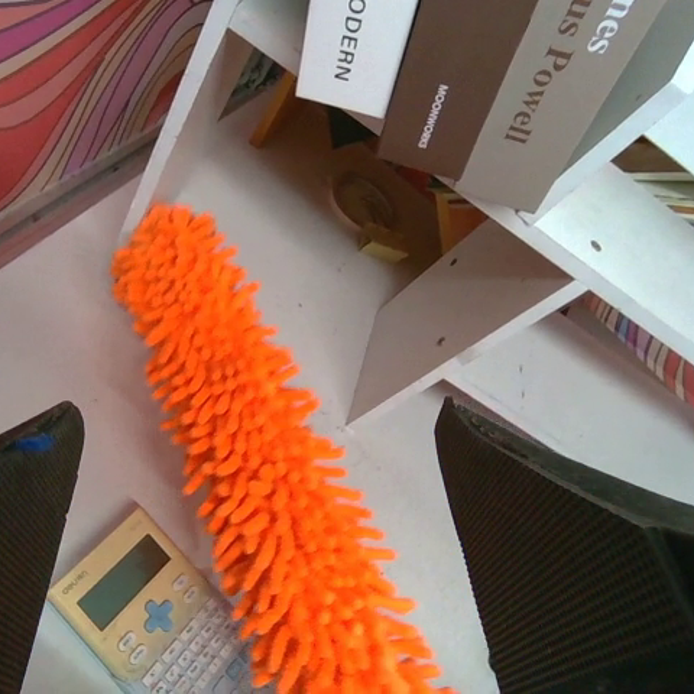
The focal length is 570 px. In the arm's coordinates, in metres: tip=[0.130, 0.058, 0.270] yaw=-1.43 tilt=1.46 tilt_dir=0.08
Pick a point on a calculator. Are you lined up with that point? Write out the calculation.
Calculator: pixel (159, 628)
Spot straight below the gripper: (74, 578)
Offset right in the image ~ 0.056 m
Offset up in the image ~ -0.025 m
Image right, in the arm's axes = (cos(yaw), sin(yaw)) = (cos(-1.43), sin(-1.43)) = (0.140, -0.990)
Image up, in the arm's axes = (-sin(yaw), cos(yaw)) = (0.990, 0.140)
Move = offset right * image right + offset up * image up = 0.056 * (0.140, -0.990) + (-0.025) * (0.990, 0.140) = (-0.017, -0.059) m
Target = tip + move = (0.130, 0.058) + (-0.017, -0.059) = (0.113, -0.001) m
Length of the move = sqrt((-0.017)**2 + (-0.059)**2) = 0.061 m
Lined up (within 0.02 m)? 0.061 >= 0.02, so no
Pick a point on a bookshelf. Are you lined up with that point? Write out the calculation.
Bookshelf: pixel (603, 239)
Spot straight below the gripper: (74, 578)
Offset right in the image ~ 0.240 m
Offset up in the image ~ 0.174 m
Image right, in the arm's axes = (cos(yaw), sin(yaw)) = (cos(-1.43), sin(-1.43)) = (0.140, -0.990)
Image up, in the arm's axes = (-sin(yaw), cos(yaw)) = (0.990, 0.140)
Move = offset right * image right + offset up * image up = 0.240 * (0.140, -0.990) + 0.174 * (0.990, 0.140) = (0.206, -0.213) m
Target = tip + move = (0.130, 0.058) + (0.206, -0.213) = (0.336, -0.155) m
Length of the move = sqrt(0.206**2 + (-0.213)**2) = 0.296 m
Lined up (within 0.02 m)? 0.296 >= 0.02, so no
